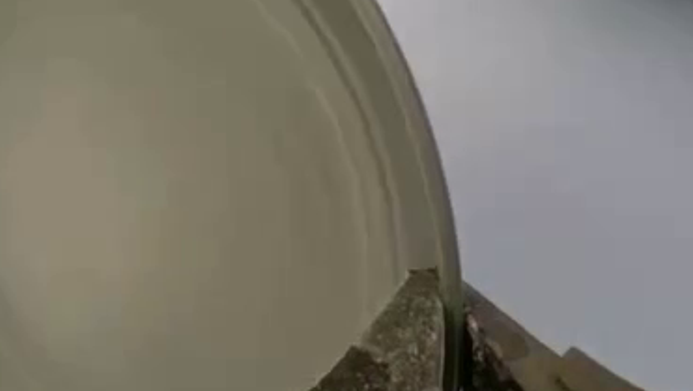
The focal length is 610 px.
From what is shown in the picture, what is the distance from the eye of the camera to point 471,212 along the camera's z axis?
320mm

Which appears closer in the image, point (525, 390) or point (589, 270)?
point (525, 390)

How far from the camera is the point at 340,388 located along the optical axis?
65 mm

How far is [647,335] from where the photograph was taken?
27.5 cm

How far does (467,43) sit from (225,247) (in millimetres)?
234

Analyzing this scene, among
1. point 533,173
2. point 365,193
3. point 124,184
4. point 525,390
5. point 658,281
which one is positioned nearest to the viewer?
point 525,390

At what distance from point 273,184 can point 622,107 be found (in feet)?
0.728

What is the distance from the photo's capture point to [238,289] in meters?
0.135

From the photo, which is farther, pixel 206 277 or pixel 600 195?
pixel 600 195

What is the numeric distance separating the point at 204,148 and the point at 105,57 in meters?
0.032

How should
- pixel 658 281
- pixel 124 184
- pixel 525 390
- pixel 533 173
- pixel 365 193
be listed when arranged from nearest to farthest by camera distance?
pixel 525 390 < pixel 365 193 < pixel 124 184 < pixel 658 281 < pixel 533 173

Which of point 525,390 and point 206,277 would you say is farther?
point 206,277

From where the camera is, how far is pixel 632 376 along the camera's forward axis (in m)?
0.277

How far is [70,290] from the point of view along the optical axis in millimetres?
155

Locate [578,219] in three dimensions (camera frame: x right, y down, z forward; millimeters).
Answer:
(115, 12, 293)

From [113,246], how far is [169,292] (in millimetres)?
18

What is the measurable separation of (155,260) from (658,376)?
239 mm

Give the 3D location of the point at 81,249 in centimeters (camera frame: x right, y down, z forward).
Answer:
(-6.5, 1.3, 15.1)

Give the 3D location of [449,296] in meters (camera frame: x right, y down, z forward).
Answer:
(0.016, 0.016, 0.094)

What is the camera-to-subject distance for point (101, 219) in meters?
0.147

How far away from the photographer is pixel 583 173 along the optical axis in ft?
0.962

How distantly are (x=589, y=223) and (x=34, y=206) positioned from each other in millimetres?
240

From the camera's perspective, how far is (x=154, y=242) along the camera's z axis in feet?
0.465
